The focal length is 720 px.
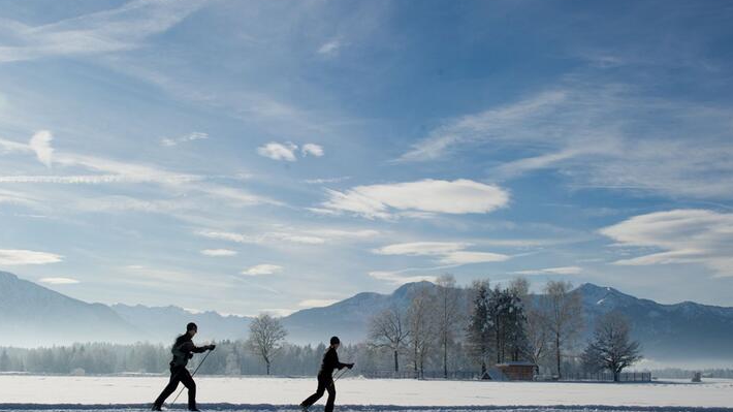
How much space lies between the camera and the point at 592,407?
68.5 feet

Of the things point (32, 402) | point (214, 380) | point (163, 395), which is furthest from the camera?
point (214, 380)

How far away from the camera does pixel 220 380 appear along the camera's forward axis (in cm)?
5717

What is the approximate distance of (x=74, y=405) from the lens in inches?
693

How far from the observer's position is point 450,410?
1870 centimetres

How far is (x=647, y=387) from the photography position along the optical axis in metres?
54.7

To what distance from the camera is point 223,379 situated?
62100 millimetres

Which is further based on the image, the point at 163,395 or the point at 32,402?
the point at 32,402

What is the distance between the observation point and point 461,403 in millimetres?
22544

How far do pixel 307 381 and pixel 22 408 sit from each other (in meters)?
40.7

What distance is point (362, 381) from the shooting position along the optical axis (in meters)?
58.6

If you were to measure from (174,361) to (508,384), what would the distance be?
4147 centimetres

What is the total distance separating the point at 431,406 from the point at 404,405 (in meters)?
0.79

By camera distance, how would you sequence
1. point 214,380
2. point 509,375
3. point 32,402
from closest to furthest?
1. point 32,402
2. point 214,380
3. point 509,375

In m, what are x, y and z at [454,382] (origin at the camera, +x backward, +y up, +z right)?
(-60.73, -15.13, 7.54)

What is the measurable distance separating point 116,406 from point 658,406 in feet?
53.0

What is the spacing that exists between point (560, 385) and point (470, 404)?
119 feet

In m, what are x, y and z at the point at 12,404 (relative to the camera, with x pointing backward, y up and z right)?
(-17.86, -4.92, -8.74)

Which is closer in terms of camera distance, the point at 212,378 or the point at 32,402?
the point at 32,402

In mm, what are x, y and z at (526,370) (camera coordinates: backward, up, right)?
(-75335, -17493, 16937)

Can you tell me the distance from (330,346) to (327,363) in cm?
67

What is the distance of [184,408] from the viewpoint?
18.3 meters
